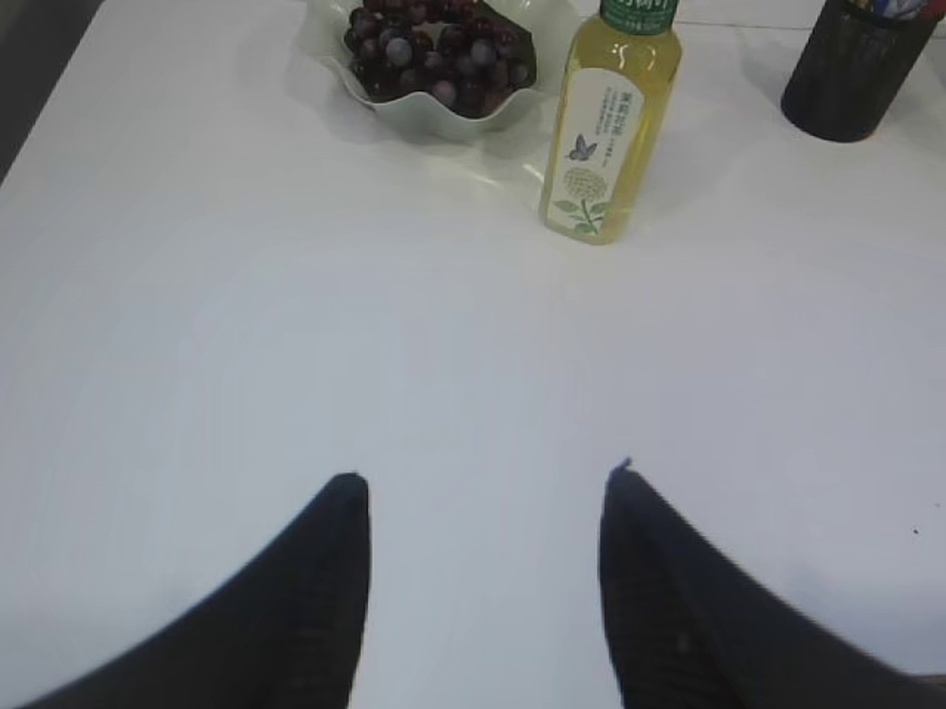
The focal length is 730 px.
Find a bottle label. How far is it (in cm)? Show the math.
Position in the image: (606, 102)
Opposite edges: (558, 146), (623, 159)
Apparent size = sqrt((623 - 558)^2 + (159 - 146)^2) = 66 px
Real size ≈ 3.8 cm
Distance from the camera = focal length * real size / apparent size = 730 * 3.8 / 66 = 42.0 cm
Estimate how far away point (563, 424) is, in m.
0.39
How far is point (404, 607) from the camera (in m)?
0.33
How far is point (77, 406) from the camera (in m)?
0.38
